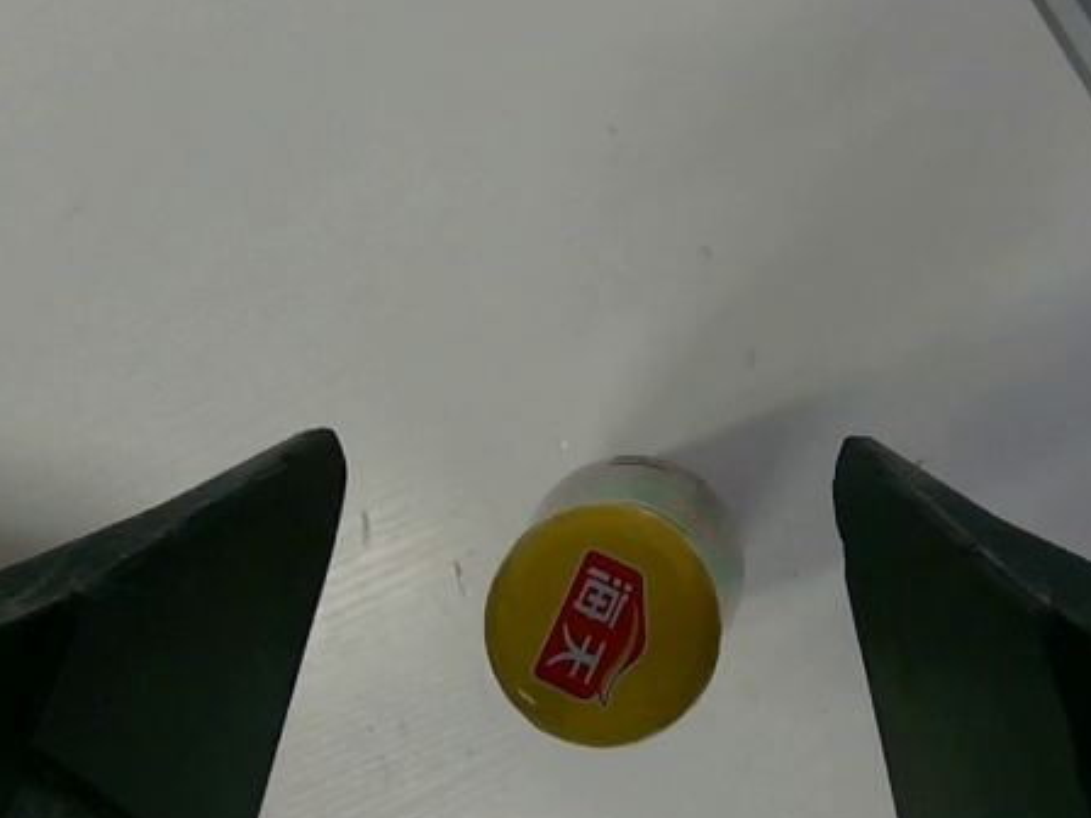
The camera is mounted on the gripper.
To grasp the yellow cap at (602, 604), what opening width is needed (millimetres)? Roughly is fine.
32
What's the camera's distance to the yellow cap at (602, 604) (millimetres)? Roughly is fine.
129
